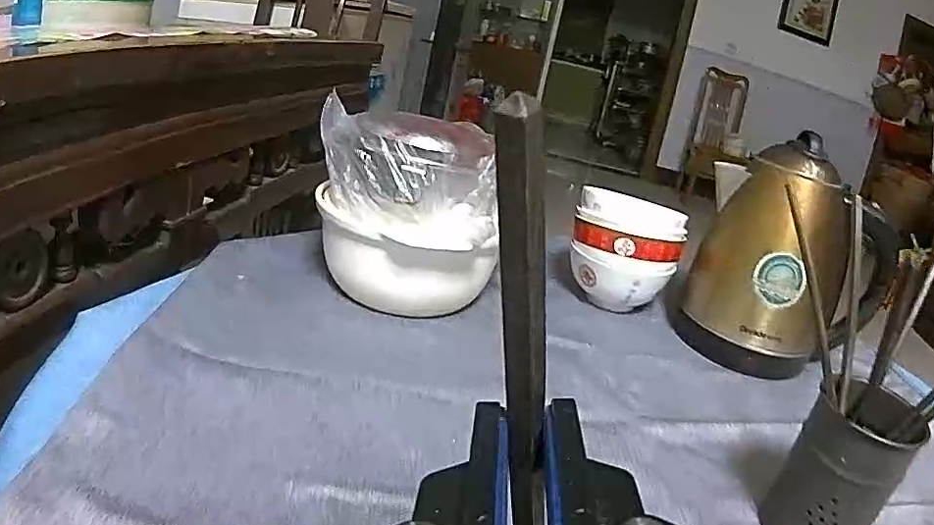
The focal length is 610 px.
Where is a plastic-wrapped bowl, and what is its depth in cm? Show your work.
Position in the image: (382, 274)
Opposite edges: (322, 236), (482, 288)
Span in pixels = √((482 − 322)² + (288 − 236)²) = 168 px
True span ≈ 14.6 cm
Depth = focal length × true span / span in pixels = 610 × 14.6 / 168 = 53.0 cm
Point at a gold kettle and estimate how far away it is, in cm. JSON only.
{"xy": [742, 309], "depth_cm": 53.6}
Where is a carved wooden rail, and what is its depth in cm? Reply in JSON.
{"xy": [93, 154], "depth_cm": 35.4}
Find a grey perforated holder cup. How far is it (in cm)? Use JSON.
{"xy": [840, 473], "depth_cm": 29.6}
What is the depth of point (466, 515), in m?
0.087
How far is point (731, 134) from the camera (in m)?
4.437
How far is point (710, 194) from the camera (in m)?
4.507
